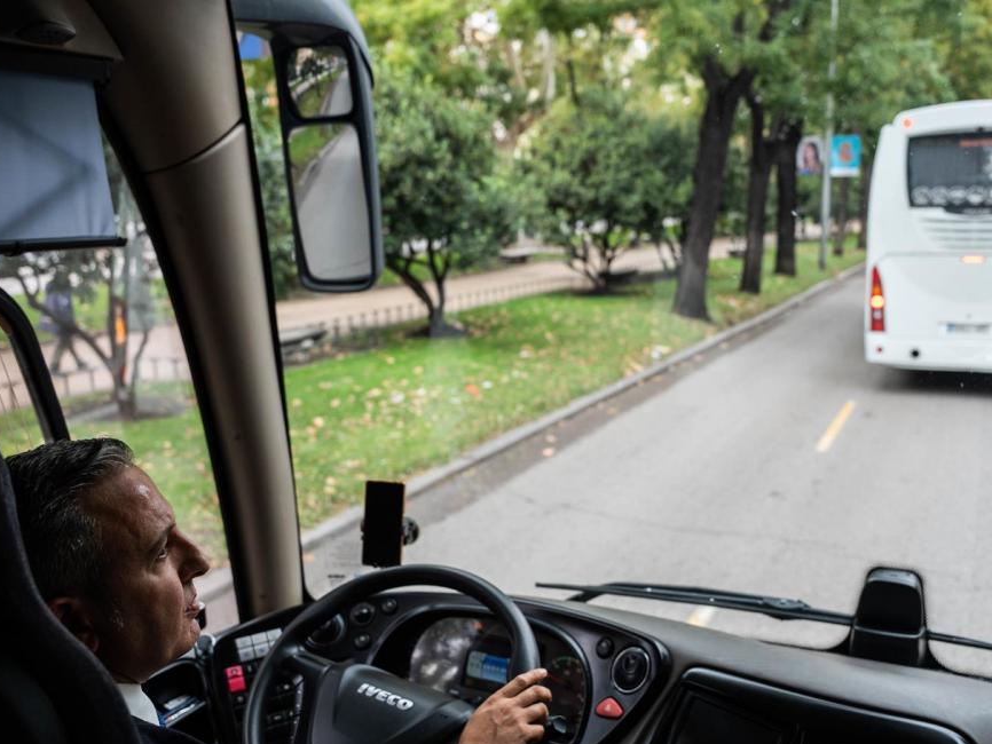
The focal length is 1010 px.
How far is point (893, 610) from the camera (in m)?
2.348
